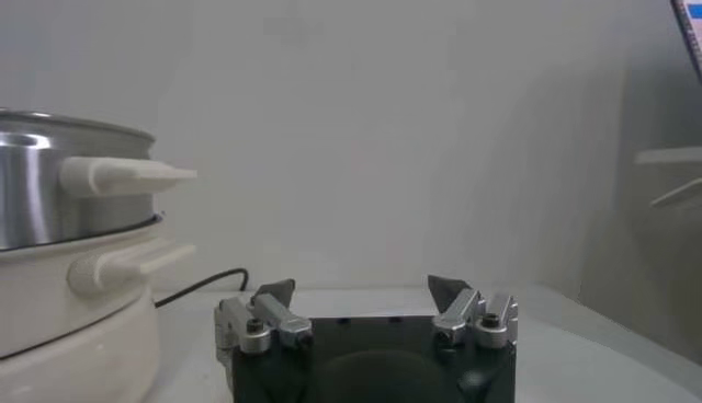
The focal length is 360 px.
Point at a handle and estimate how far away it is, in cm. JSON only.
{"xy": [95, 176], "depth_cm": 20.6}
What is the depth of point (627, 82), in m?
0.59
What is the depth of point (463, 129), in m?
0.58
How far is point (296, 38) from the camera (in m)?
0.55
